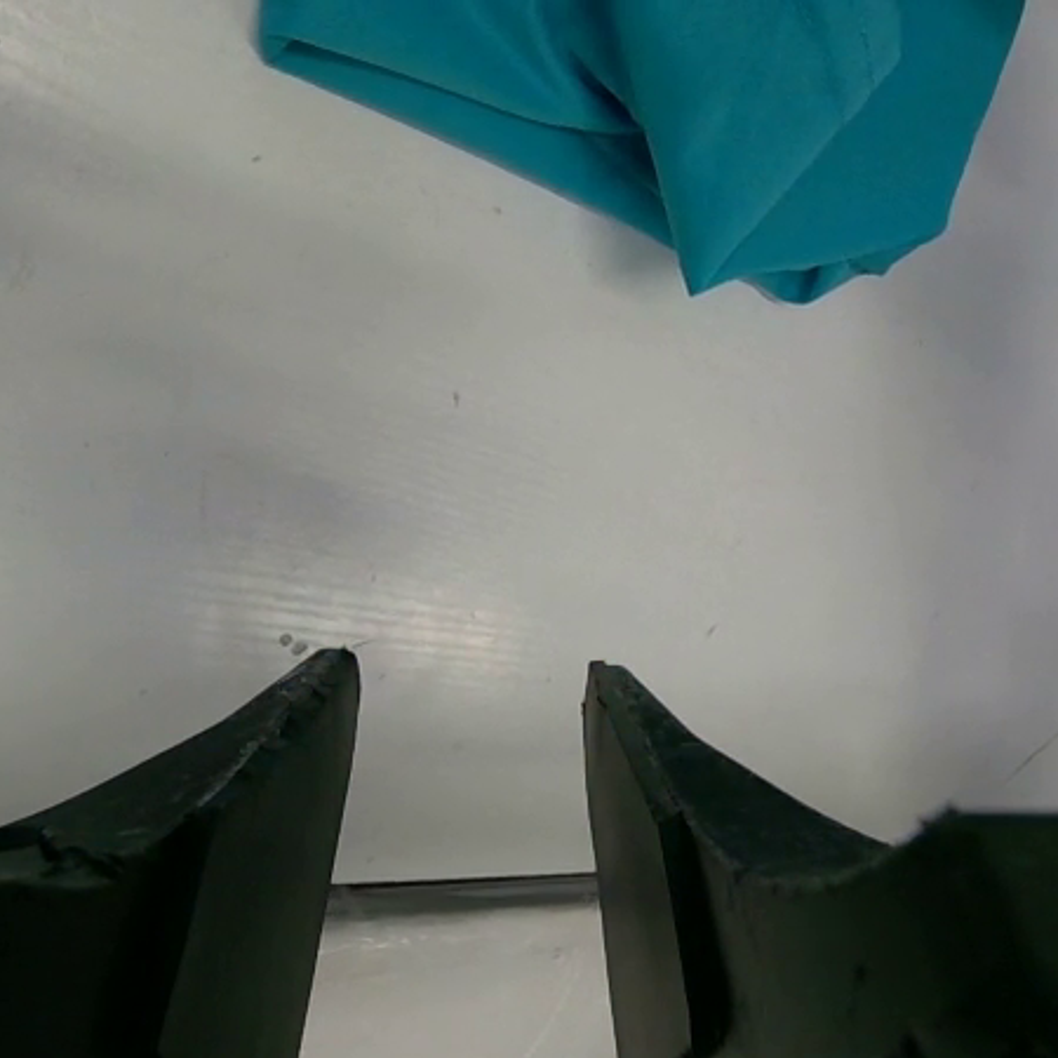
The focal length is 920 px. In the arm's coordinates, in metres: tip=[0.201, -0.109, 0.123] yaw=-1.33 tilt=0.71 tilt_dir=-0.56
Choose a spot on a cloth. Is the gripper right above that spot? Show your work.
Cloth: pixel (788, 139)
Spot straight below the gripper: (250, 482)
Error right in the image ~ 0.120 m
Error up in the image ~ 0.083 m
Image right, in the arm's axes = (cos(yaw), sin(yaw)) = (cos(-1.33), sin(-1.33)) = (0.238, -0.971)
Image up, in the arm's axes = (-sin(yaw), cos(yaw)) = (0.971, 0.238)
Move = error right * image right + error up * image up = 0.120 * (0.238, -0.971) + 0.083 * (0.971, 0.238) = (0.109, -0.097) m
New position = tip + move = (0.201, -0.109) + (0.109, -0.097) = (0.310, -0.206) m
Length of the move = sqrt(0.109**2 + (-0.097)**2) = 0.146 m
Lined up (within 0.02 m)? 0.146 >= 0.02, so no
